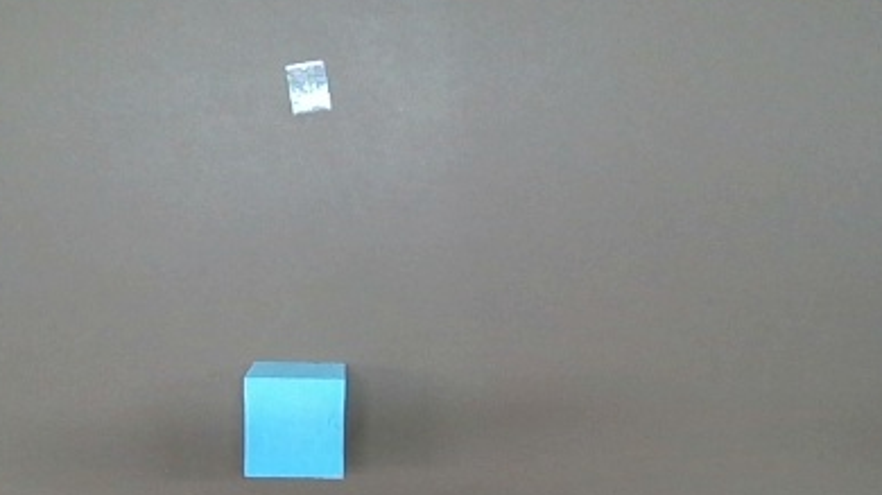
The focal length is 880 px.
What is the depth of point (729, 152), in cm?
54.8
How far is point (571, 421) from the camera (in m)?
0.58
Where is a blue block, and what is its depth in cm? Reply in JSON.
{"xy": [295, 403], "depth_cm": 51.8}
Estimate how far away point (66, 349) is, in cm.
57.5
